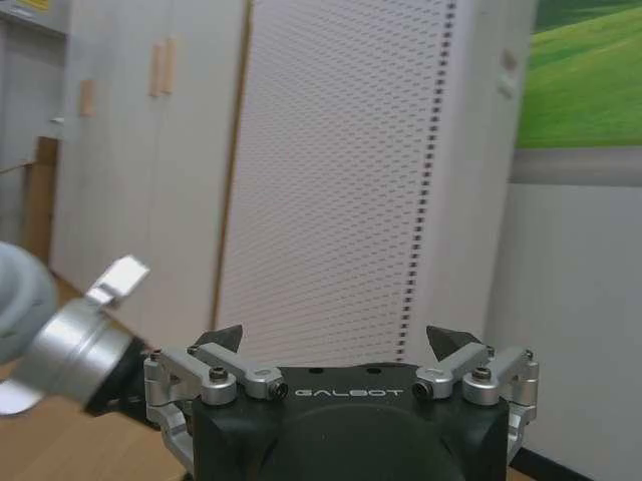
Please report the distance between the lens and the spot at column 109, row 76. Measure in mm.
1404mm
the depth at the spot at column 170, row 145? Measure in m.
1.112m
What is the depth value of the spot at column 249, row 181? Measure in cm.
86.0cm
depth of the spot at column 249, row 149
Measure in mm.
862mm
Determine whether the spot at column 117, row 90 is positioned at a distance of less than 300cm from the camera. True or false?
true
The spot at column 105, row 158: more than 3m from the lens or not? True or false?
false
